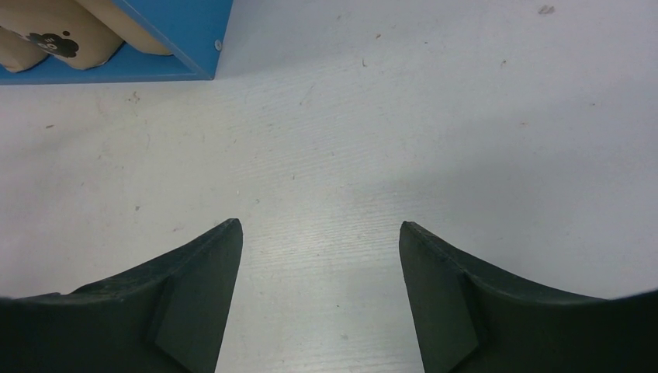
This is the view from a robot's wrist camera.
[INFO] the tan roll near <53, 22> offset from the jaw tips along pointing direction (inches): 9.6
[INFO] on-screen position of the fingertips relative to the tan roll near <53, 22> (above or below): below
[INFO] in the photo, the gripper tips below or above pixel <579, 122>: below
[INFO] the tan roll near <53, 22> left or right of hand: left
